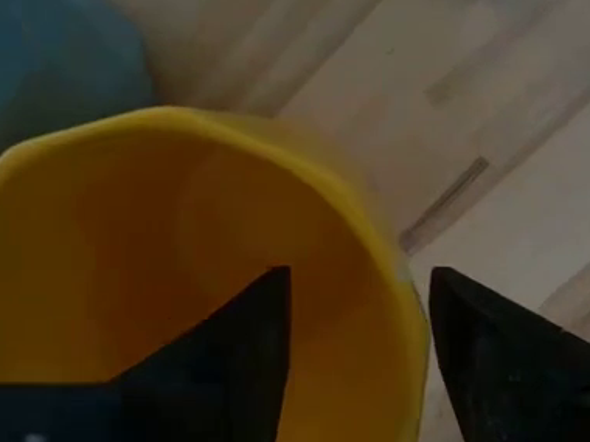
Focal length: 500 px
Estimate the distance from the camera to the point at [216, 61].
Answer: Its depth is about 0.162 m.
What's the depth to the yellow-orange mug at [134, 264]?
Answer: Looks like 0.149 m.
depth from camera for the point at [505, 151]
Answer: That's 0.158 m.
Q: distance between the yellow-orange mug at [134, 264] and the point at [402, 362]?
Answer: I'd say 0.096 m.
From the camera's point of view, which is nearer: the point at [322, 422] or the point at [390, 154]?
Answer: Should be the point at [322, 422].
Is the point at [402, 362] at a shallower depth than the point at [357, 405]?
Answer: yes
